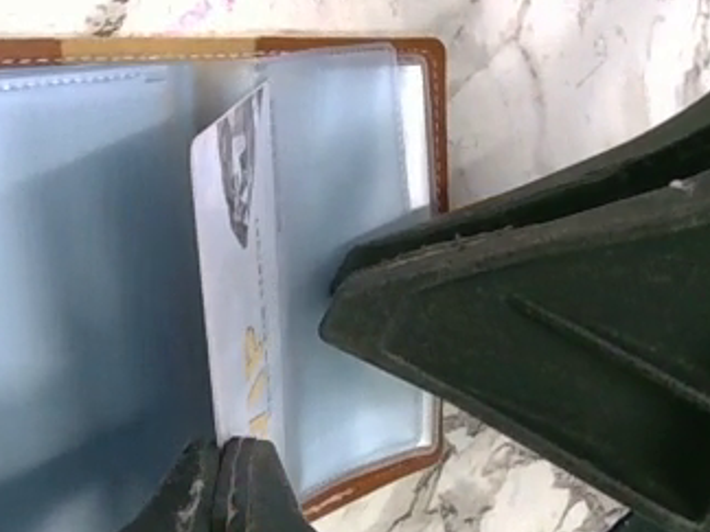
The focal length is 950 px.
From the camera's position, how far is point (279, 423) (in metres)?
0.18

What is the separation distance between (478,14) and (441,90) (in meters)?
0.03

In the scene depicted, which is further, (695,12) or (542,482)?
(695,12)

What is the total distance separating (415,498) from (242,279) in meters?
0.11

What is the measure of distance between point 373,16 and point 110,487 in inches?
4.60

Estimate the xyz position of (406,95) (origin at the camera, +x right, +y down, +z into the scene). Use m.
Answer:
(0.011, -0.038, 0.218)

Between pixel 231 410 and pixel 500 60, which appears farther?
pixel 500 60

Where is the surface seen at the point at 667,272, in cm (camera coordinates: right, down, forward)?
(5.4, 0.2, 17.1)

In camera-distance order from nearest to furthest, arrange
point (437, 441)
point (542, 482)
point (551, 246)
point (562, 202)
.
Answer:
point (551, 246), point (562, 202), point (437, 441), point (542, 482)

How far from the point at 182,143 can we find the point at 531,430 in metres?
0.08

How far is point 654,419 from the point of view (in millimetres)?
178

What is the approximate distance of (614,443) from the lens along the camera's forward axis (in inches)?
7.10

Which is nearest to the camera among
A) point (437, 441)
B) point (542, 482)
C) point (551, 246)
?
point (551, 246)

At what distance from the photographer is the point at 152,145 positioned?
16.1 cm

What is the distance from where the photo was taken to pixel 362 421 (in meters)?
0.21

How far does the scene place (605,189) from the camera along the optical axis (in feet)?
0.64

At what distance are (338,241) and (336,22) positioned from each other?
46 millimetres

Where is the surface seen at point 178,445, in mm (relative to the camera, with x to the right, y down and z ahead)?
(-32, 33, 170)

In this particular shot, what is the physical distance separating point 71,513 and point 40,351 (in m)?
0.03

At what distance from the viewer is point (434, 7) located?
0.23 metres

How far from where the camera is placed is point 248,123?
0.16 meters

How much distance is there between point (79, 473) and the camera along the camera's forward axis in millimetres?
153

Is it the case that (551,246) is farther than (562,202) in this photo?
No
